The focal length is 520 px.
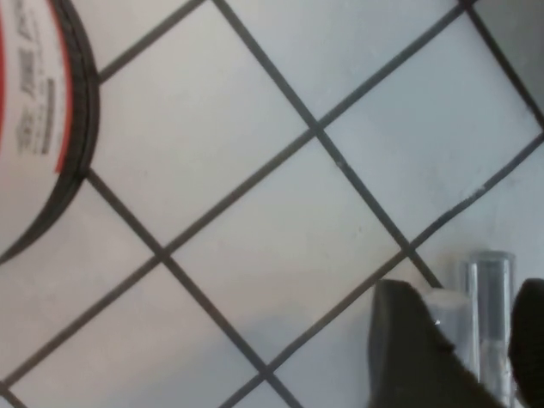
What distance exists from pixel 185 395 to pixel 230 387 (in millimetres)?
11

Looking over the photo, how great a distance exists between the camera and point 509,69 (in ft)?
0.429

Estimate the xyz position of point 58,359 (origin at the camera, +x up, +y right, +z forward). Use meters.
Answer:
(-0.037, -0.050, 0.123)

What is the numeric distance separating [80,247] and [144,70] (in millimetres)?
43

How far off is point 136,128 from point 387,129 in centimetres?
6.0

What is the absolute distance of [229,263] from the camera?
12.6cm

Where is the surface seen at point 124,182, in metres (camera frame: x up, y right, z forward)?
(0.005, -0.034, 0.120)

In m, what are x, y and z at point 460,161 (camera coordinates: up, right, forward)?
(0.011, 0.047, 0.132)

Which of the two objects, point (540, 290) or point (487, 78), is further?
point (487, 78)

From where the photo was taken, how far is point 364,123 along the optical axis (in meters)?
0.127

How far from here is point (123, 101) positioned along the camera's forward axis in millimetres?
118

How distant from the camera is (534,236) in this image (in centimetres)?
13.7

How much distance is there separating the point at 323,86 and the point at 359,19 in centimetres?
1.7

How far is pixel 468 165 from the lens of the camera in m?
0.132

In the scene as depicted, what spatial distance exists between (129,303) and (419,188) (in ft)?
0.251

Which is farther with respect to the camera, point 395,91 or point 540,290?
point 395,91

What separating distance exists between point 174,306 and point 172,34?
0.208 ft

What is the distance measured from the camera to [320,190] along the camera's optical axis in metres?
0.127

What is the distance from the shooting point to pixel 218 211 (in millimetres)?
124

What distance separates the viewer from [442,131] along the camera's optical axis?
13.0 cm
